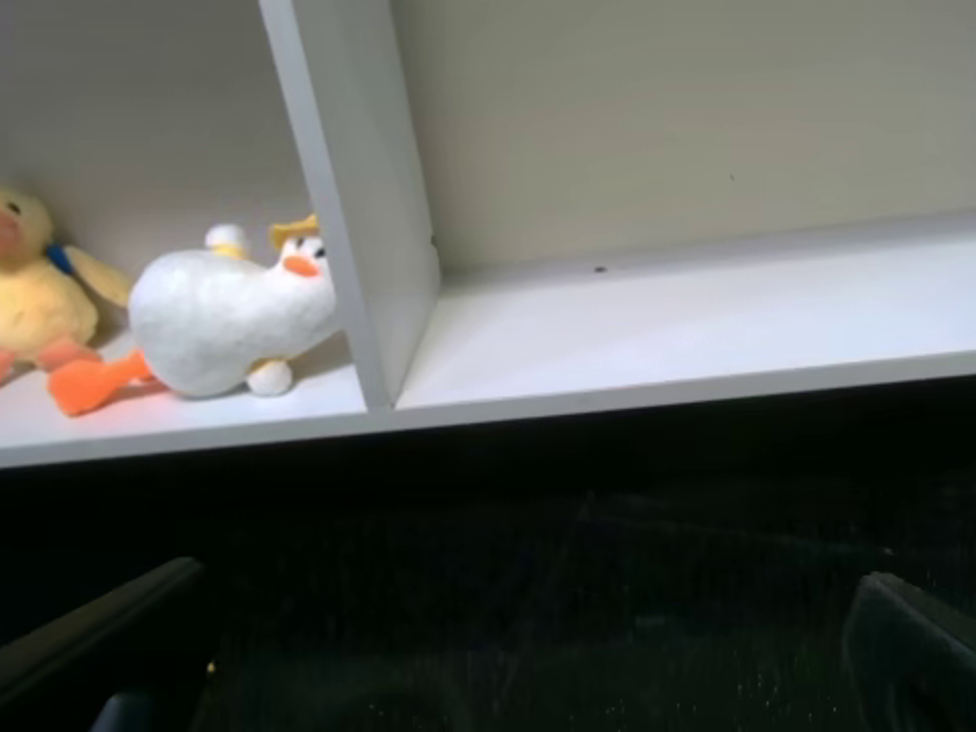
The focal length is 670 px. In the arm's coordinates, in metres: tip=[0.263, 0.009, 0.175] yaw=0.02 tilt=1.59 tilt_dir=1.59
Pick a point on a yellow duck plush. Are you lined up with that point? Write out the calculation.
Yellow duck plush: at (5, 287)
Where the gripper would land if it went straight down: below the picture
Error right in the picture ~ -0.327 m
Error up in the picture ~ 0.294 m
Picture right, in the arm's axes = (cos(yaw), sin(yaw)) = (cos(0.02), sin(0.02)) = (1.000, 0.020)
Picture up, in the arm's axes = (-sin(yaw), cos(yaw)) = (-0.020, 1.000)
Move = error right * picture right + error up * picture up = -0.327 * (1.000, 0.020) + 0.294 * (-0.020, 1.000) = (-0.333, 0.287) m
Target = tip + move = (0.263, 0.009) + (-0.333, 0.287) = (-0.070, 0.296) m
Length of the move = sqrt((-0.333)**2 + 0.287**2) = 0.440 m
Lined up (within 0.02 m)? 0.440 >= 0.02, so no
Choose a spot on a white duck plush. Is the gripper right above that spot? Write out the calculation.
White duck plush: at (232, 320)
Where the gripper would land if it went straight down: below the picture
Error right in the picture ~ -0.160 m
Error up in the picture ~ 0.226 m
Picture right, in the arm's axes = (cos(yaw), sin(yaw)) = (cos(0.02), sin(0.02)) = (1.000, 0.020)
Picture up, in the arm's axes = (-sin(yaw), cos(yaw)) = (-0.020, 1.000)
Move = error right * picture right + error up * picture up = -0.160 * (1.000, 0.020) + 0.226 * (-0.020, 1.000) = (-0.165, 0.223) m
Target = tip + move = (0.263, 0.009) + (-0.165, 0.223) = (0.098, 0.232) m
Length of the move = sqrt((-0.165)**2 + 0.223**2) = 0.277 m
Lined up (within 0.02 m)? 0.277 >= 0.02, so no
